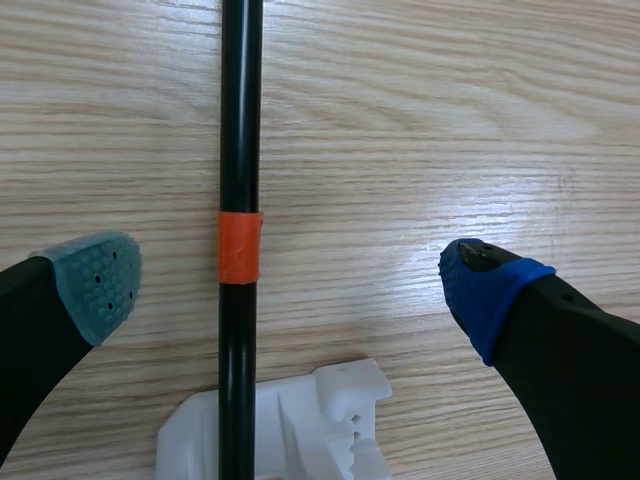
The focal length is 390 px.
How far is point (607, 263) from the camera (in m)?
0.208
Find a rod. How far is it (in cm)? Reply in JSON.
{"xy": [241, 140], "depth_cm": 12.3}
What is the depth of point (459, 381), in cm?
19.3
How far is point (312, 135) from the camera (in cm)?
14.8
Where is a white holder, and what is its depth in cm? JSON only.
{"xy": [301, 425], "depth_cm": 14.5}
